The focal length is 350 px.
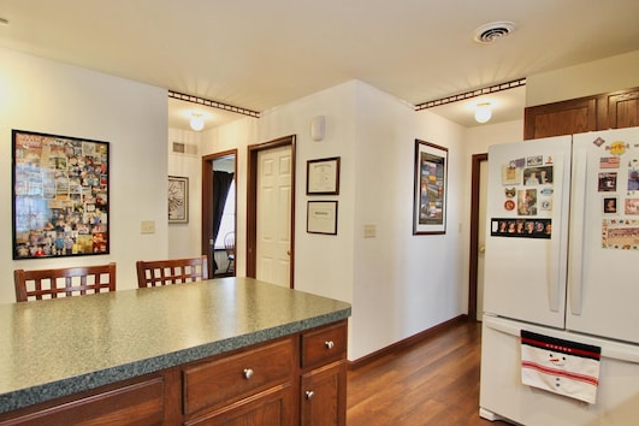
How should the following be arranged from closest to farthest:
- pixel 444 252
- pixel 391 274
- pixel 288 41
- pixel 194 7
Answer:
pixel 194 7 < pixel 288 41 < pixel 391 274 < pixel 444 252

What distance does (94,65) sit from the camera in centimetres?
268

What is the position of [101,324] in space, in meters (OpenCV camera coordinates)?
(-0.76, 0.39, 1.26)

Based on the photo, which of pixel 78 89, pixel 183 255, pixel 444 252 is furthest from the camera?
pixel 183 255

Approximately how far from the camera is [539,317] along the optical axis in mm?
2073

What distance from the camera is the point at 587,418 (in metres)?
1.93

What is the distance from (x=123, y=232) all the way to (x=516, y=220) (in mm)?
2963

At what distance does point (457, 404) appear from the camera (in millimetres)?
2503

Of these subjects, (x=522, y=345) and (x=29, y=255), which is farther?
(x=29, y=255)

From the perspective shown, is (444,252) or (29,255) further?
(444,252)

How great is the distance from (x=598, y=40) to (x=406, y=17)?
1.24 m

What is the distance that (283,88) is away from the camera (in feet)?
10.2

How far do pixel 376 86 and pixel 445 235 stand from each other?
6.45 ft

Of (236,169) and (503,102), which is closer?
(503,102)

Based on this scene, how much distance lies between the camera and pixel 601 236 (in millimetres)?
1890

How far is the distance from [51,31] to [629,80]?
12.1 ft

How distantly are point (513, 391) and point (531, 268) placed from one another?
2.54ft

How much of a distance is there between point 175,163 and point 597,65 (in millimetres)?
4496

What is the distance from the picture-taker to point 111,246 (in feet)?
9.56

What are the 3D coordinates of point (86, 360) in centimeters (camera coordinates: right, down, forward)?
(-62, 39, 95)

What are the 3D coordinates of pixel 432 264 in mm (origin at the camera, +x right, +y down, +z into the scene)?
(1238, 557, 3882)

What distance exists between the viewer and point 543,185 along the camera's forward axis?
2.07 metres

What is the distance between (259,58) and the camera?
2.51 m
